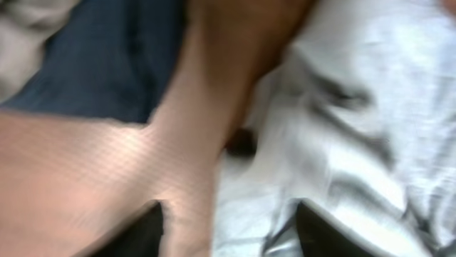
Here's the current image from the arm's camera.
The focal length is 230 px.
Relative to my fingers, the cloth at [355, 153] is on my right.
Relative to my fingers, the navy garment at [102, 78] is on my left.
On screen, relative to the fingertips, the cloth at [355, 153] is higher.
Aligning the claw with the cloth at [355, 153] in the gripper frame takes 5 inches right and 2 inches down.
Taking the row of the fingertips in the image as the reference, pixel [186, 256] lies below it.
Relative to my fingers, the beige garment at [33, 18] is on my left.
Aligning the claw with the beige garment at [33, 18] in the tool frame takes 4 inches left and 3 inches up.
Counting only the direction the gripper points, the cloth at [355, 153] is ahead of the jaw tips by 5 inches.
